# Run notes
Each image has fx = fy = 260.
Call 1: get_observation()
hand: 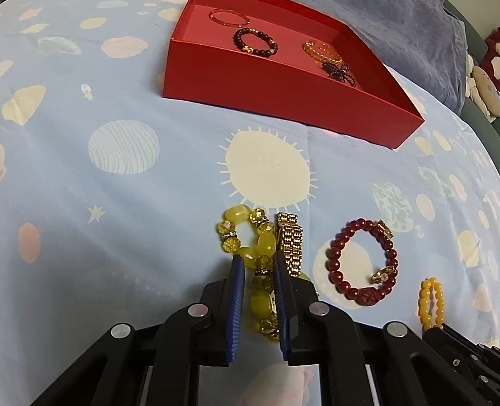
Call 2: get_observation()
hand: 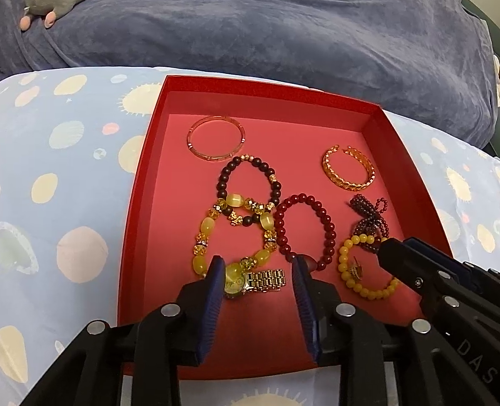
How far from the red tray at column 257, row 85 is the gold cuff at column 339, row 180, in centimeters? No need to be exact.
12
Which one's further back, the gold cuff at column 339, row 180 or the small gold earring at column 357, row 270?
gold cuff
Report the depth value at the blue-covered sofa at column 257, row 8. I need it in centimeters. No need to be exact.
63
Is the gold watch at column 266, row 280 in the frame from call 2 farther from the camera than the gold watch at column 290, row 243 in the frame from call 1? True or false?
true
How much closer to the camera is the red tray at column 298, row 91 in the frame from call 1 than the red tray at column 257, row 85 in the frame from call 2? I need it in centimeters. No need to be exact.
6
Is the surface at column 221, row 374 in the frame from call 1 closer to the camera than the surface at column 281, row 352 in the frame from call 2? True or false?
true
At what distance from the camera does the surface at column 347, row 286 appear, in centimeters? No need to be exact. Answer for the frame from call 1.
14
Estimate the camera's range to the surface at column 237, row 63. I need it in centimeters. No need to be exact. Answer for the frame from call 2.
65
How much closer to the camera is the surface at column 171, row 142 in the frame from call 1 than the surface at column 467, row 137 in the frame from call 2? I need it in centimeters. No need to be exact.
63
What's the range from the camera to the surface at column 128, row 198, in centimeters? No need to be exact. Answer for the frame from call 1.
13
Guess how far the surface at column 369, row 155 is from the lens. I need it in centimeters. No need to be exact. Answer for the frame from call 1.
22
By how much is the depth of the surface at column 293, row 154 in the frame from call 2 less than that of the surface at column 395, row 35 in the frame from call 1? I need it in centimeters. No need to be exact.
61
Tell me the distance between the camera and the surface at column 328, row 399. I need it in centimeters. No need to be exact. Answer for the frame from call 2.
14
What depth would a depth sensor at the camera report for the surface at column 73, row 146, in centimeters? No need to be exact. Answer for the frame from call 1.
13
